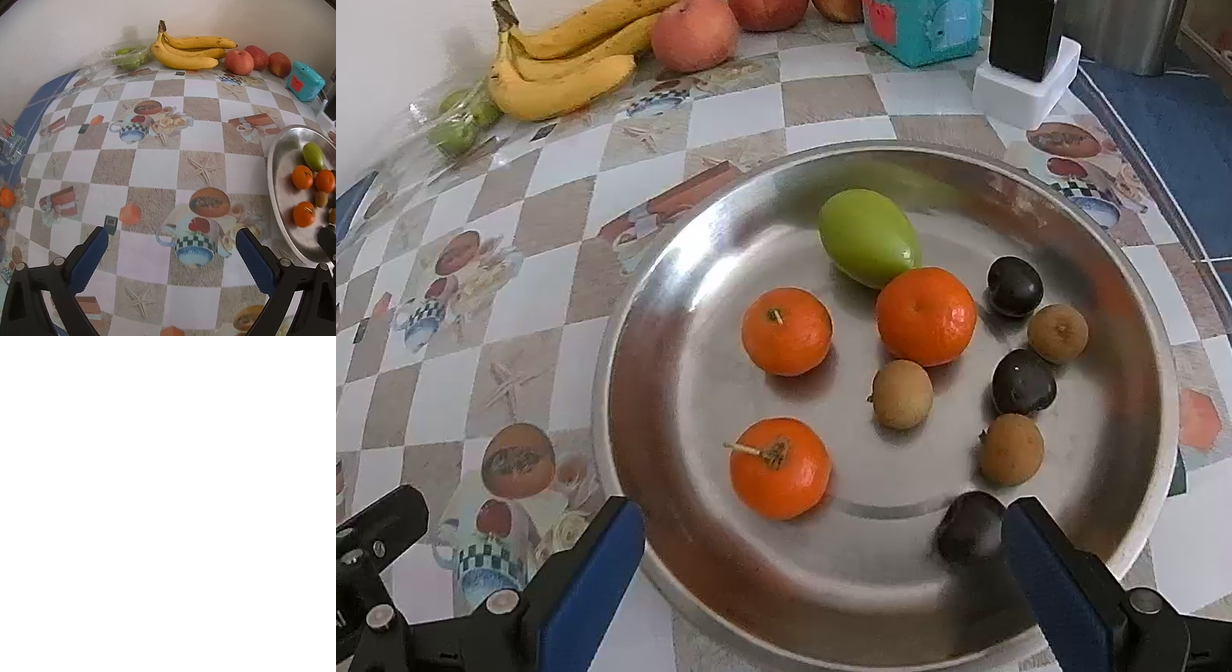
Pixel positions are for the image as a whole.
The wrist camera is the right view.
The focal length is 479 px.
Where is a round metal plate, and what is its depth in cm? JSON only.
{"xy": [682, 554], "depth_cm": 15.9}
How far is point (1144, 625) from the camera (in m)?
0.06
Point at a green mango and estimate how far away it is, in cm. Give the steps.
Position in the image: (867, 238)
Edge pixels: (830, 258), (904, 213)
Apparent span = √((904 − 830)² + (258 − 213)²) = 87 px
Real span ≈ 3.8 cm
Distance from the camera = focal length × real span ÷ apparent span = 479 × 3.8 ÷ 87 = 20.9 cm
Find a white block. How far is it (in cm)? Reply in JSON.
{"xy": [1016, 102], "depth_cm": 25.1}
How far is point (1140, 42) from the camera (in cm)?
27.2
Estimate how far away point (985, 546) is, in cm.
14.9
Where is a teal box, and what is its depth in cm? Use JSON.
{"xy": [920, 3], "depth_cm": 25.0}
